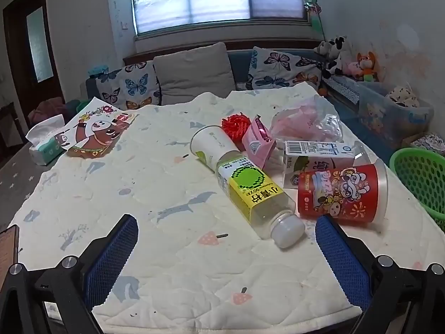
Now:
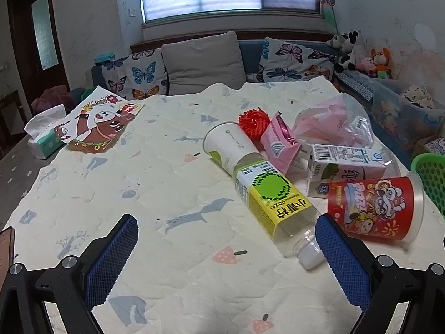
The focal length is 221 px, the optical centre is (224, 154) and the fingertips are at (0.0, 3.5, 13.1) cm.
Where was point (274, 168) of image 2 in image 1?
[252, 163]
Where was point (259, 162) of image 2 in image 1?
[238, 158]
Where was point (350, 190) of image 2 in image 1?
[318, 177]
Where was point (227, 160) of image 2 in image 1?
[211, 158]
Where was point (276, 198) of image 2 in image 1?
[251, 187]
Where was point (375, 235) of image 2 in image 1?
[346, 218]
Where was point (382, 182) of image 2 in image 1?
[348, 169]
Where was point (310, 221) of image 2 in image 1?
[283, 207]
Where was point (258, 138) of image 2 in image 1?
[240, 139]
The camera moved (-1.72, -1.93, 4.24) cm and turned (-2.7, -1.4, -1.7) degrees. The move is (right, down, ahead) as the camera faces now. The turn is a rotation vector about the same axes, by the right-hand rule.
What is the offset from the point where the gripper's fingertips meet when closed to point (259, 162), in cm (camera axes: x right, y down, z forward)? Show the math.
Match in image 1: (238, 158)
Lens distortion: small
Without the rotation = (238, 158) rotated by (2.7, 1.4, 1.7) degrees = (243, 148)
Parallax in x = 243 − 259 = -16 px
Pixels from centre = 243 − 224 = 19 px
Depth = (focal length × move right − pixels from centre × move ahead) / parallax = (221 × (-1.72) − 19 × 4.24) / (-16) = (-380.12 − 80.56) / (-16) = -460.68 / (-16) = 28.8 cm
Right of the camera = (x − centre x) × depth / focal length = (259 − 224) × 28.8 / 221 = 4.6 cm
Down from the camera = (y − centre y) × depth / focal length = (162 − 154) × 28.8 / 221 = 1.0 cm
From the fingertips = (right, down, depth) − fingertips = (4.6, 1.0, 28.8) − (0.0, 3.5, 13.1) = (4.6, -2.5, 15.7) cm
Between the fingers? no
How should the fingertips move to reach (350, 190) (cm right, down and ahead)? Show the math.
Match in image 1: (318, 177)
Lens distortion: too large to triangulate
Depth by eye ≈ 21.2 cm
Right of the camera ≈ 14.0 cm
Down from the camera ≈ 3.9 cm
From the fingertips = (right, down, depth) − fingertips = (14.0, 3.9, 21.2) − (0.0, 3.5, 13.1) = (14.0, 0.4, 8.1) cm
Between the fingers? no
